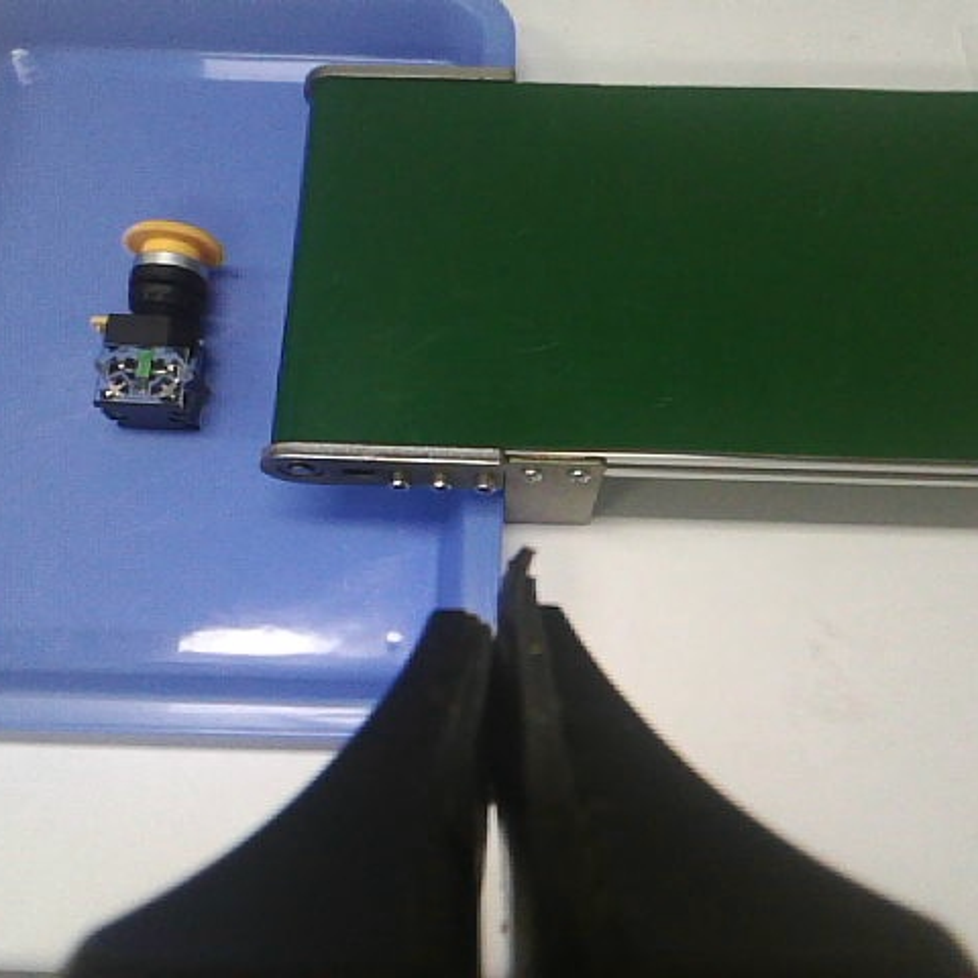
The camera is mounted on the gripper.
Q: From the camera's view, is the blue plastic tray at column 60, row 571 to the right of my hand? (Y/N)
A: N
Q: Quick check: is the metal bracket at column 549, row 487 to the right of the end effector? (Y/N)
A: Y
Q: Looking at this image, if the gripper moves 600 mm forward, will the fingertips stop short of the blue plastic tray at column 60, row 571? (Y/N)
A: N
